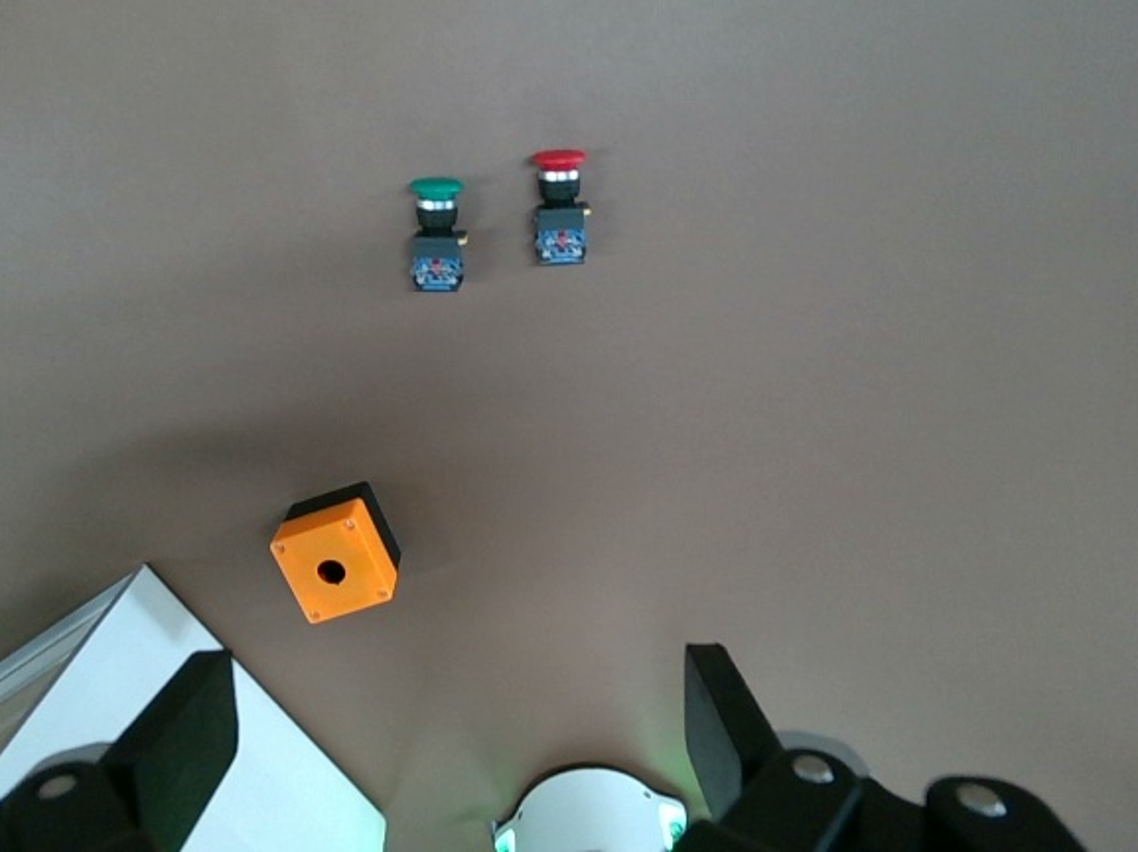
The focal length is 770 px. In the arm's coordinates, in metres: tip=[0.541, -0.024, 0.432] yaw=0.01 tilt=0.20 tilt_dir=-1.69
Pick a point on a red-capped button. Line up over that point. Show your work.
Red-capped button: at (557, 160)
Going straight down, the gripper lands at: (505, 281)
Offset right in the picture ≈ 0.038 m
Offset up in the picture ≈ 0.090 m
Picture right, in the arm's axes = (cos(yaw), sin(yaw)) = (cos(0.01), sin(0.01)) = (1.000, 0.010)
Picture up, in the arm's axes = (-sin(yaw), cos(yaw)) = (-0.010, 1.000)
Move = offset right × picture right + offset up × picture up = 0.038 × (1.000, 0.010) + 0.090 × (-0.010, 1.000) = (0.037, 0.090) m
Goal = tip + move = (0.541, -0.024) + (0.037, 0.090) = (0.578, 0.066) m
Length of the move = √(0.037² + 0.090²) = 0.097 m
Lined up before the move (within 0.02 m)? 0.097 ≥ 0.02, so no
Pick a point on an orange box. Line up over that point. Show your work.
Orange box: at (334, 547)
Going straight down, the gripper lands at: (505, 281)
Offset right in the picture ≈ -0.133 m
Offset up in the picture ≈ -0.192 m
Picture right, in the arm's axes = (cos(yaw), sin(yaw)) = (cos(0.01), sin(0.01)) = (1.000, 0.010)
Picture up, in the arm's axes = (-sin(yaw), cos(yaw)) = (-0.010, 1.000)
Move = offset right × picture right + offset up × picture up = -0.133 × (1.000, 0.010) + (-0.192) × (-0.010, 1.000) = (-0.131, -0.193) m
Goal = tip + move = (0.541, -0.024) + (-0.131, -0.193) = (0.410, -0.217) m
Length of the move = √((-0.131)² + (-0.193)²) = 0.233 m
Lined up before the move (within 0.02 m)? 0.233 ≥ 0.02, so no
